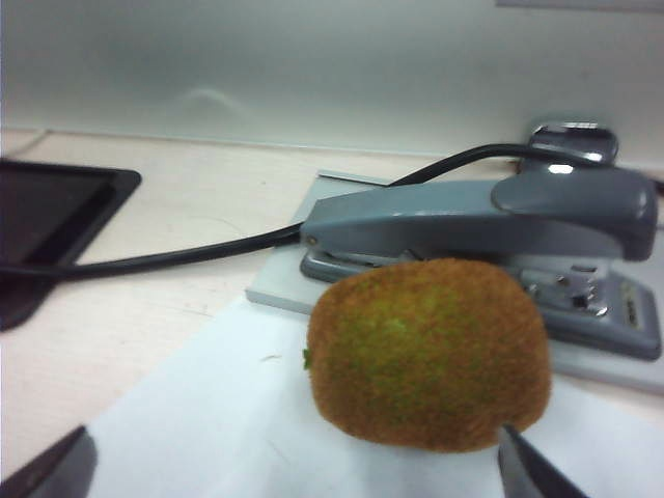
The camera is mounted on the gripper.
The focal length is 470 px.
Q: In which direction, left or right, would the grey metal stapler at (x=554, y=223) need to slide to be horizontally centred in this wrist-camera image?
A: left
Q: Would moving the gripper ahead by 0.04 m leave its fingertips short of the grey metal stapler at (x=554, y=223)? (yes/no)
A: yes
